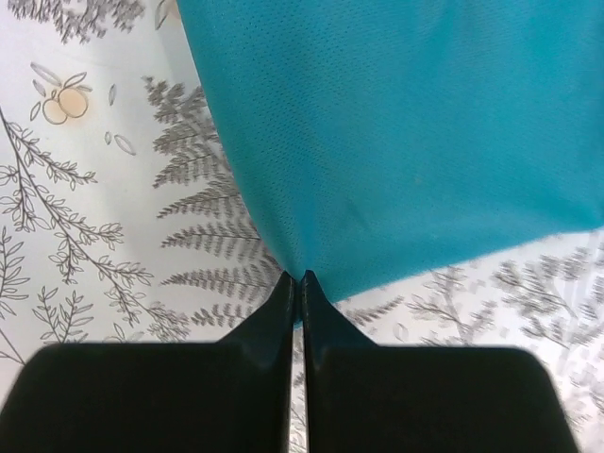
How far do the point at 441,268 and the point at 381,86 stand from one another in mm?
91

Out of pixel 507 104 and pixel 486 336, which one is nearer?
pixel 507 104

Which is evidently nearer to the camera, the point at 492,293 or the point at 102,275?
the point at 102,275

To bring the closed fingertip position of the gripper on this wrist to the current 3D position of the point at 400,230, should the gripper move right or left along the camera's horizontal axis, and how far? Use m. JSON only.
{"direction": "right", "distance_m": 0.044}

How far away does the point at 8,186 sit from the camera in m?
0.138

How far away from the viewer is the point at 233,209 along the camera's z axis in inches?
6.08

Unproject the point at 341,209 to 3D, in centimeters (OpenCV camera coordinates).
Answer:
(1.6, -0.9, 15.1)

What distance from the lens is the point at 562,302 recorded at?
19.8 centimetres

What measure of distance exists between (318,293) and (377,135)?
2.69 inches

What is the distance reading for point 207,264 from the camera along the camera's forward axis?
16.1 centimetres

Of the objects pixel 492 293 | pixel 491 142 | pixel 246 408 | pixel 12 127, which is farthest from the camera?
pixel 492 293

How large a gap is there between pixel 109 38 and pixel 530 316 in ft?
0.761

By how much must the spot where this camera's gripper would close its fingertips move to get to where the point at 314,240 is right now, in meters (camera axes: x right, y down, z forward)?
(0.006, -0.015, 0.001)

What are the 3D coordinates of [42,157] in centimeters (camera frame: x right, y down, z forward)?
(-9.7, -2.7, 13.7)

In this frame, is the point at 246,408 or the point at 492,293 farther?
the point at 492,293

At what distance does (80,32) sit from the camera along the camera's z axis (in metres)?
0.125

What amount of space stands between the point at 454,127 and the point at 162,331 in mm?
155

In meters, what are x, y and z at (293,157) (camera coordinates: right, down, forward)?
(-0.003, -0.027, 0.136)

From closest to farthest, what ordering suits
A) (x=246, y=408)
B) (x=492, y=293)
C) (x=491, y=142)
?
(x=246, y=408)
(x=491, y=142)
(x=492, y=293)

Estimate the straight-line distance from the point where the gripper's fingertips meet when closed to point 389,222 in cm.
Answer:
4.5

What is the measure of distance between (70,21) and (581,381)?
312mm

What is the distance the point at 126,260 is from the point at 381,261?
10.9cm

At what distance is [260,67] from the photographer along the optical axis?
0.125m

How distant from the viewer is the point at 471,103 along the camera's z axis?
14.9cm

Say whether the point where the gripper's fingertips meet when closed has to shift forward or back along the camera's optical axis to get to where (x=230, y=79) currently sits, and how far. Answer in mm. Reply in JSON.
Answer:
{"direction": "back", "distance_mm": 24}

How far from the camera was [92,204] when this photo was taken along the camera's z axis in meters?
0.145

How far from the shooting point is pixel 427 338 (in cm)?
19.3
